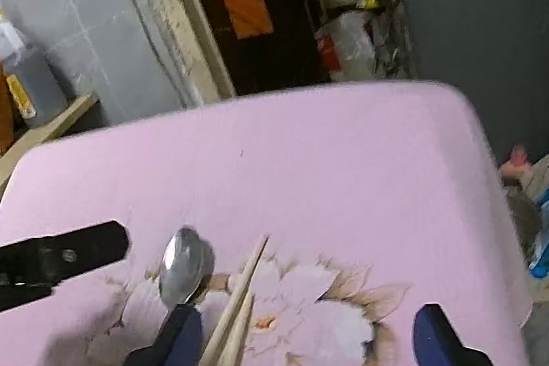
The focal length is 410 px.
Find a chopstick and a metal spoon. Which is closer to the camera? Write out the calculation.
Chopstick: pixel (221, 330), depth: about 20.7 cm
Metal spoon: pixel (188, 256), depth: about 24.0 cm
Depths: 20.7 < 24.0
Closer to the camera: chopstick
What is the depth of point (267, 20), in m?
1.328
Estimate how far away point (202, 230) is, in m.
0.281
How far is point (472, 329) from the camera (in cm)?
16.5
